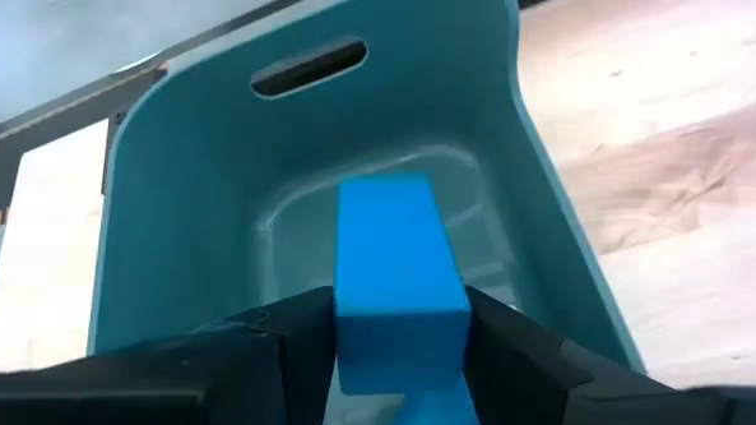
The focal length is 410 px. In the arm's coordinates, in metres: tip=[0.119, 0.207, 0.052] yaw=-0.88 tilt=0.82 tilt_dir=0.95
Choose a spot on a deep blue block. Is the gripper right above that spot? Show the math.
Deep blue block: at (395, 273)
Spot straight below the gripper: (395, 306)
Error right in the picture ≈ 0.003 m
Error up in the picture ≈ 0.002 m
Picture right, in the arm's axes = (cos(yaw), sin(yaw)) = (cos(-0.88), sin(-0.88)) = (0.637, -0.771)
Picture up, in the arm's axes = (-sin(yaw), cos(yaw)) = (0.771, 0.637)
Move = error right × picture right + error up × picture up = 0.003 × (0.637, -0.771) + 0.002 × (0.771, 0.637) = (0.003, -0.001) m
New position = tip + move = (0.119, 0.207) + (0.003, -0.001) = (0.122, 0.206) m
Distance to move = √(0.003² + (-0.001)²) = 0.003 m
Lined up (within 0.02 m)? 0.003 < 0.02, so yes
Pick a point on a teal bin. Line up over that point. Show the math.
Teal bin: at (202, 192)
Spot straight below the gripper: (395, 306)
Error right in the picture ≈ -0.088 m
Error up in the picture ≈ 0.063 m
Picture right, in the arm's axes = (cos(yaw), sin(yaw)) = (cos(-0.88), sin(-0.88)) = (0.637, -0.771)
Picture up, in the arm's axes = (-sin(yaw), cos(yaw)) = (0.771, 0.637)
Move = error right × picture right + error up × picture up = -0.088 × (0.637, -0.771) + 0.063 × (0.771, 0.637) = (-0.007, 0.108) m
New position = tip + move = (0.119, 0.207) + (-0.007, 0.108) = (0.112, 0.315) m
Distance to move = √((-0.007)² + 0.108²) = 0.108 m
Lined up before moving (within 0.02 m)? 0.108 ≥ 0.02, so no
